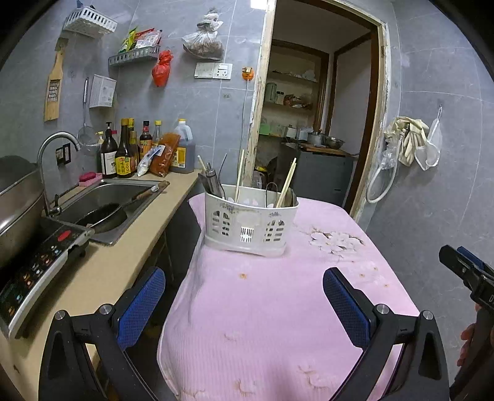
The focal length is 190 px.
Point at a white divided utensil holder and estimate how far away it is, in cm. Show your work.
Location: (249, 227)
Endpoints: (205, 214), (292, 226)
Apparent size = √((292 − 205)² + (226 − 214)²) = 88 px
Actual size ≈ 17.8 cm
Depth = focal length × actual size / apparent size = 190 × 17.8 / 88 = 38.4 cm
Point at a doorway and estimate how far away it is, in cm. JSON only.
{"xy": [321, 77], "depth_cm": 160.7}
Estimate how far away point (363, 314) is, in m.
0.060
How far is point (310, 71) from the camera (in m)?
1.625
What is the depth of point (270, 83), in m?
1.756
